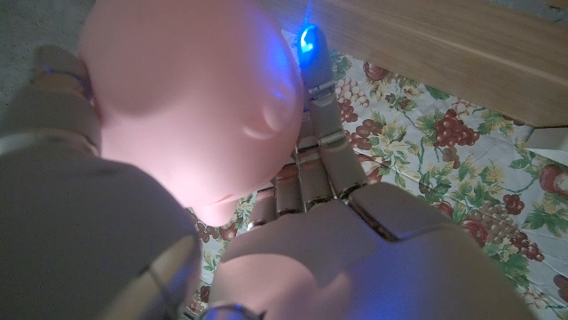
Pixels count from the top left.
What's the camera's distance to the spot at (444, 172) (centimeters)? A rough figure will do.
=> around 46 centimeters
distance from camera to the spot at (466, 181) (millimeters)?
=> around 452 millimeters
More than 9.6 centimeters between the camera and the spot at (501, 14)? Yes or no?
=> yes
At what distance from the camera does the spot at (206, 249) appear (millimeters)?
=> around 629 millimeters
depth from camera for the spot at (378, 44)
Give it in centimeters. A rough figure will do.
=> around 39 centimeters
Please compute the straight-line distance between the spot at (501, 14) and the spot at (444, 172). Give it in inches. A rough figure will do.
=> around 12 inches
